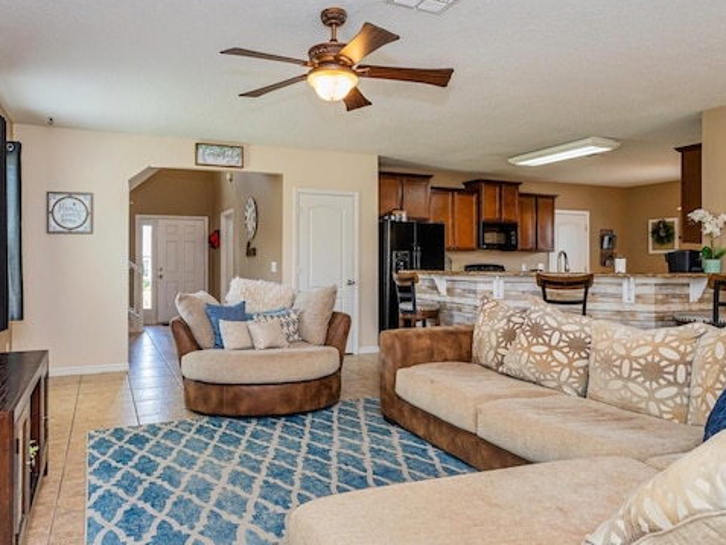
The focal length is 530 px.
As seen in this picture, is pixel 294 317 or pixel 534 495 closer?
pixel 534 495

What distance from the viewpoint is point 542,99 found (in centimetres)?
455

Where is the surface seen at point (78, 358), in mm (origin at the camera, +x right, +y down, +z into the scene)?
(-2858, 864, 5101)

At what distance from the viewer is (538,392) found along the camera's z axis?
110 inches

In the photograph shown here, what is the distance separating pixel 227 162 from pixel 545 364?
4.02m

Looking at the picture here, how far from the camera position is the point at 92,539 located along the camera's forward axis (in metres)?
1.97

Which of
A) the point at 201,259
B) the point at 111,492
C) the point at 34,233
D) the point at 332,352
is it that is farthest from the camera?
the point at 201,259

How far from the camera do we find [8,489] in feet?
4.85

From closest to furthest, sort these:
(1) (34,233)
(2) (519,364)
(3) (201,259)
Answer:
(2) (519,364) < (1) (34,233) < (3) (201,259)

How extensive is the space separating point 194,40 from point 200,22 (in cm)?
25

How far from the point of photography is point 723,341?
7.46ft

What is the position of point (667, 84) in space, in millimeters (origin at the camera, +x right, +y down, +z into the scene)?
(2260, -1403, 4268)

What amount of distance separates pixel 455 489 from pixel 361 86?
328 centimetres

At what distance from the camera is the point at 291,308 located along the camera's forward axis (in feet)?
14.3

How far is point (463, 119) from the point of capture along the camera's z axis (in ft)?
16.6

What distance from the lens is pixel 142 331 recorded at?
8.40 meters

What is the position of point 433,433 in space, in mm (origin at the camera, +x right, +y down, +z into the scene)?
(393, 919, 3078)

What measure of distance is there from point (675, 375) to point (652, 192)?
7.73m

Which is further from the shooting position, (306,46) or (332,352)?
(332,352)

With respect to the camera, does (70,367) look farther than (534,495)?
Yes

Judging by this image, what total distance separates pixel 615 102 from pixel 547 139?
4.17ft

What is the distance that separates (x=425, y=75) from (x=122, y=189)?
362 cm

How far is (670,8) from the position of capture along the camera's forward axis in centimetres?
301
